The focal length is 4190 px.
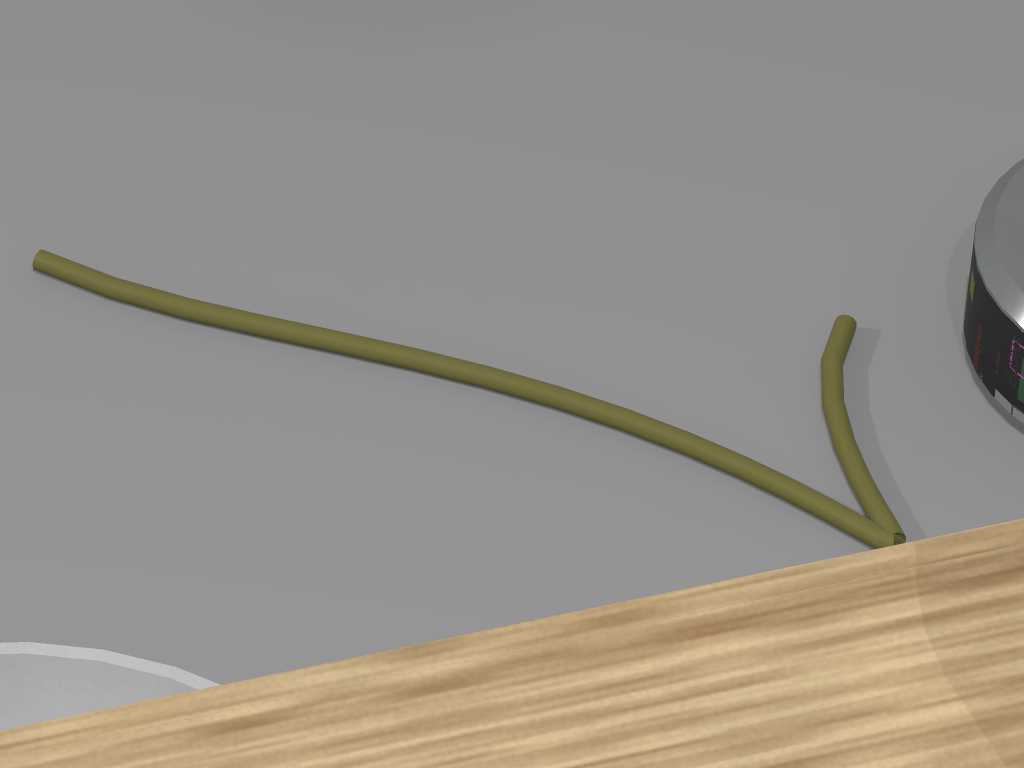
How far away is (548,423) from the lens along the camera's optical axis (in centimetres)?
92.9

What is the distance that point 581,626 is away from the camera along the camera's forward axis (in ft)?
1.59

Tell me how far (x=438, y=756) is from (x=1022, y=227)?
0.48m

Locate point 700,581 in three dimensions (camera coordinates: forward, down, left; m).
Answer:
(0.895, 0.042, -0.040)

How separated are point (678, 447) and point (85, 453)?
0.427ft

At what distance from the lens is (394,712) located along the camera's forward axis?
47.5 cm

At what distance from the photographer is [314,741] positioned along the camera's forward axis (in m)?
0.47

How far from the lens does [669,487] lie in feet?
3.00

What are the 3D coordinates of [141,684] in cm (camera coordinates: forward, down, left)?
(80.2, 5.7, 7.1)

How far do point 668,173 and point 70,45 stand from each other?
5.96 inches

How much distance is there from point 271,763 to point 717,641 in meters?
0.05

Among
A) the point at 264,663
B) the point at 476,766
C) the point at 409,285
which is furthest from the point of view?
the point at 409,285

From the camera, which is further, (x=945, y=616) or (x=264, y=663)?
(x=264, y=663)

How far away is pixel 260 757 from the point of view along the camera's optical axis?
1.542 ft

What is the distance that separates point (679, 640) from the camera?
484mm

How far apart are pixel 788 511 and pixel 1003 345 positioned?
6.0cm

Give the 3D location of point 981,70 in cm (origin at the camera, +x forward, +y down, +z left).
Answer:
(102.0, -7.6, -11.4)

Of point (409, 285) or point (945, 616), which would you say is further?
point (409, 285)

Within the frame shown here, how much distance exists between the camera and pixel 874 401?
3.070ft

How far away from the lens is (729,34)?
3.374ft

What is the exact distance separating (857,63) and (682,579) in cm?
18.0

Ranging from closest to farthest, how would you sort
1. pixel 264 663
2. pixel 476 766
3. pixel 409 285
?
pixel 476 766
pixel 264 663
pixel 409 285

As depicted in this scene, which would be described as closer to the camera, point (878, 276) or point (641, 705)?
point (641, 705)
